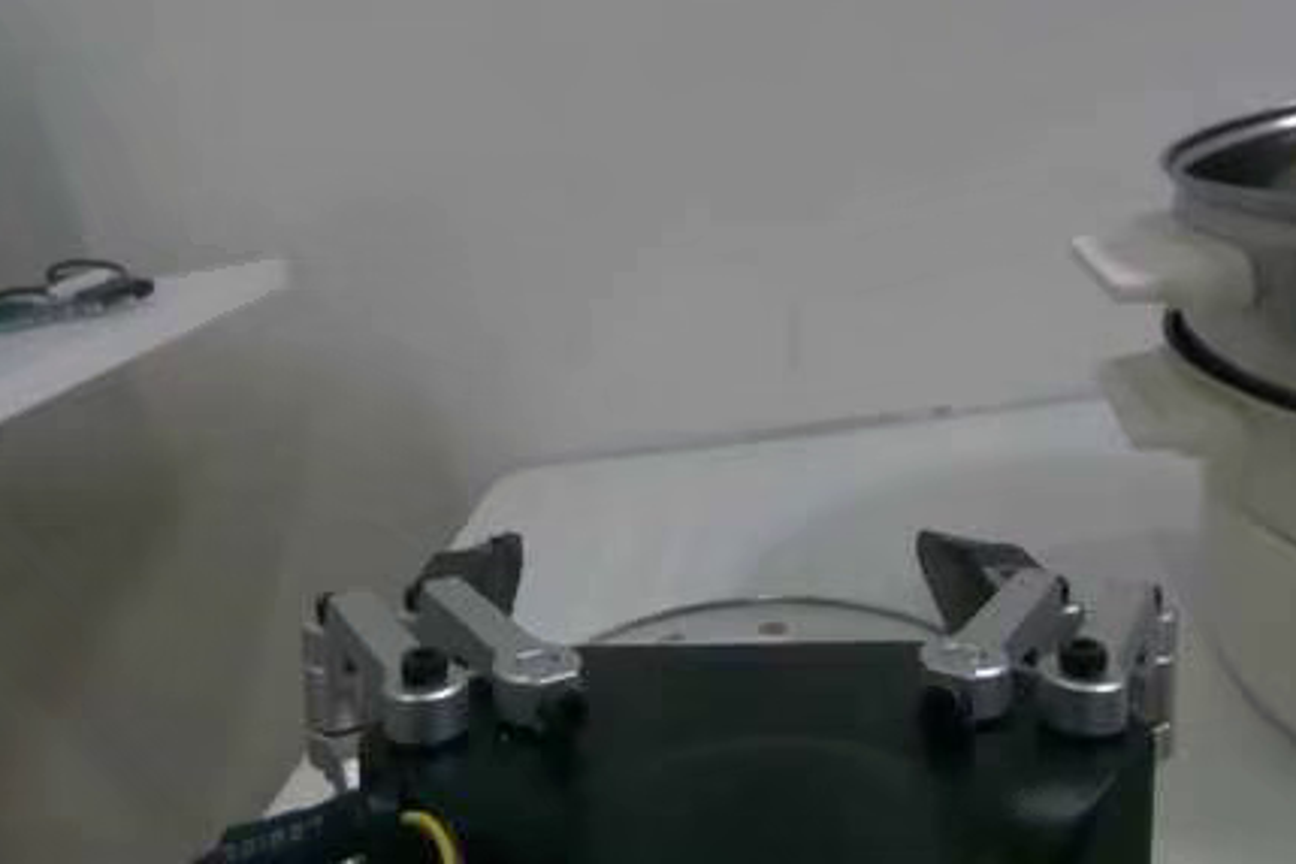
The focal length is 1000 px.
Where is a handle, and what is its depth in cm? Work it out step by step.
Pixel: (1155, 264)
Edge pixels: (1072, 247), (1252, 272)
Span in pixels = sqrt((1252 - 1072)**2 + (272 - 247)**2) = 182 px
True span ~ 7.0 cm
Depth = focal length * true span / span in pixels = 1000 * 7.0 / 182 = 38.5 cm
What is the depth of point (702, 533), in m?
0.631
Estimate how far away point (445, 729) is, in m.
0.161
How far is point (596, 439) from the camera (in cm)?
78.4
